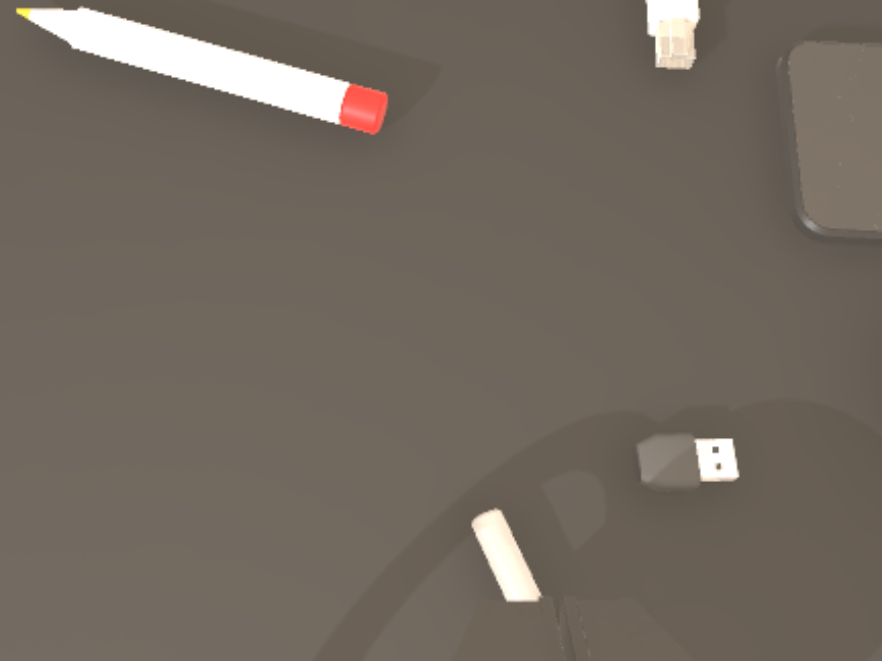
1. Measured only along the gripper's pointing direction, how far away from the fingertips is the marker? Report lengths in inches.
12.0 in
2. Which way is the plug located at (x=682, y=462) from the gripper, left or right?
right
3. gap between jaw tips and the plug located at (x=672, y=9)? Report lengths in inches.
13.4 in
